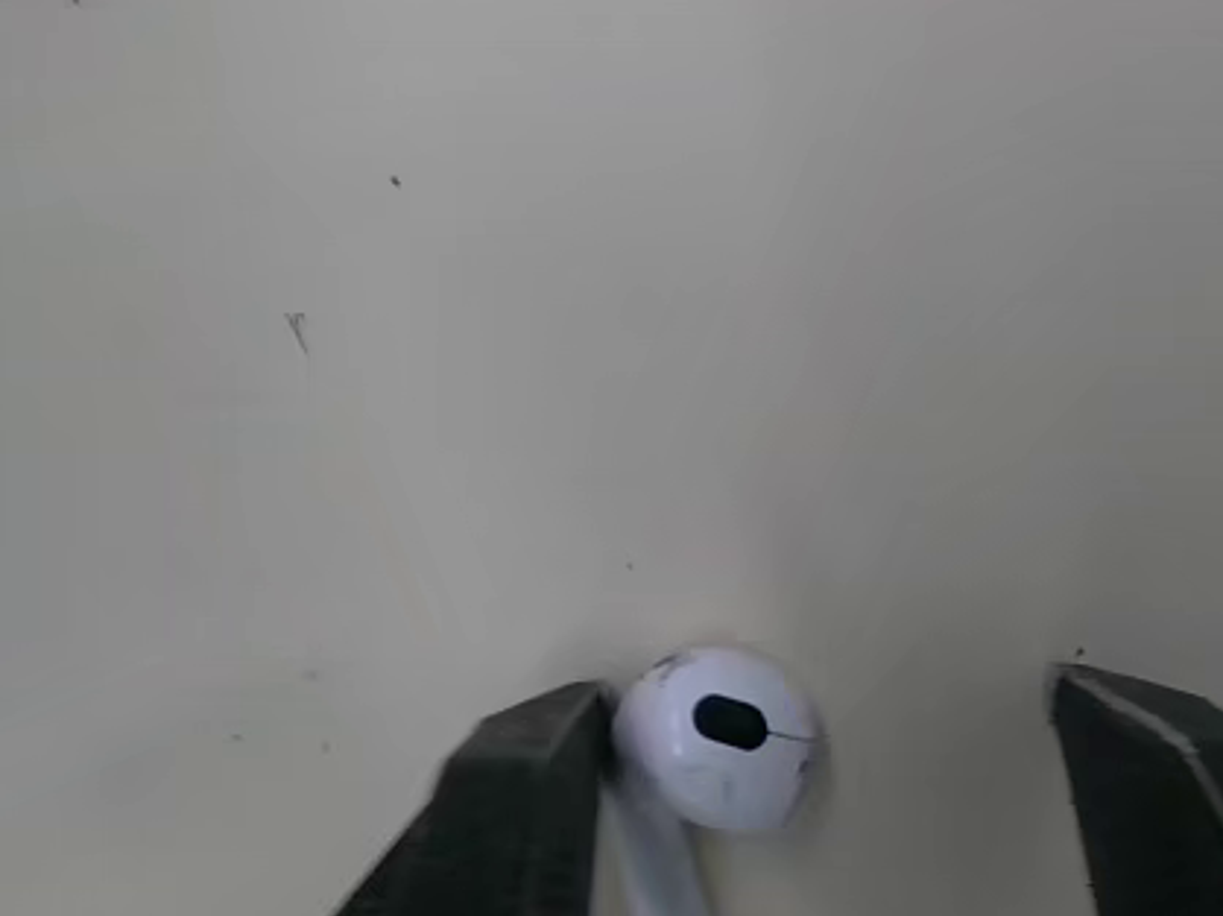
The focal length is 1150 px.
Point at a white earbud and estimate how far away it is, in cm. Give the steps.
Location: (715, 733)
Edge pixels: (630, 904), (760, 658)
Size in pixels = sqrt((760 - 630)^2 + (904 - 658)^2) = 278 px
Actual size ≈ 2.5 cm
Depth = focal length * actual size / size in pixels = 1150 * 2.5 / 278 = 10.3 cm
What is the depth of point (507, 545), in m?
0.100
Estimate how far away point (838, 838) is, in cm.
10.3
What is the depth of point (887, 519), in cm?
10.0
